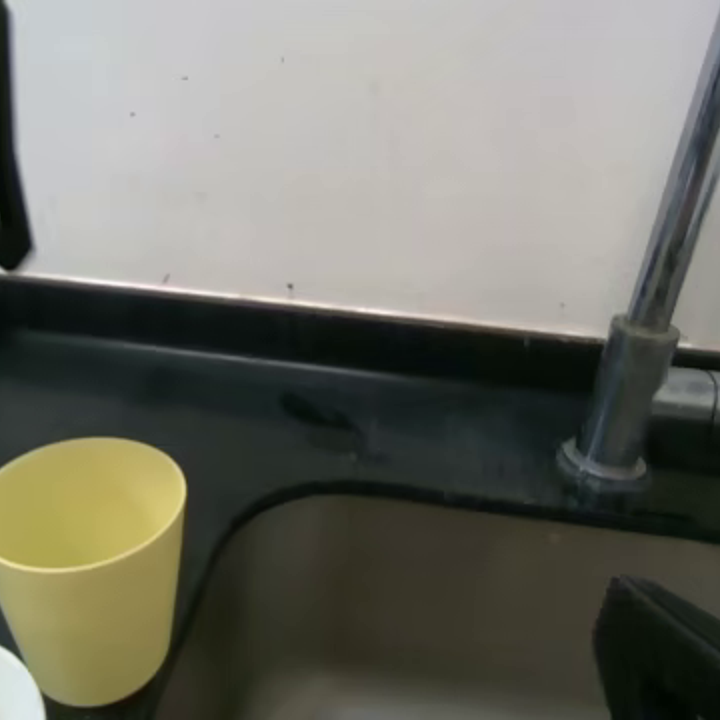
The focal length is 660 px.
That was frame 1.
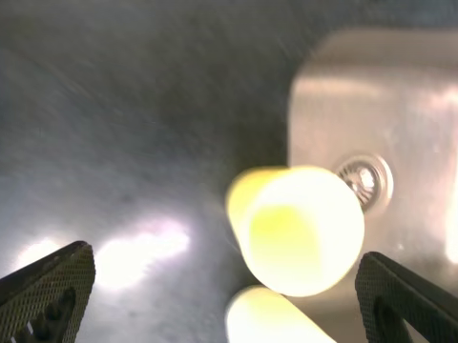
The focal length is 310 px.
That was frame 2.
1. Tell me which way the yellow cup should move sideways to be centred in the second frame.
left
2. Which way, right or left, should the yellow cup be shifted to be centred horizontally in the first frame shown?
right
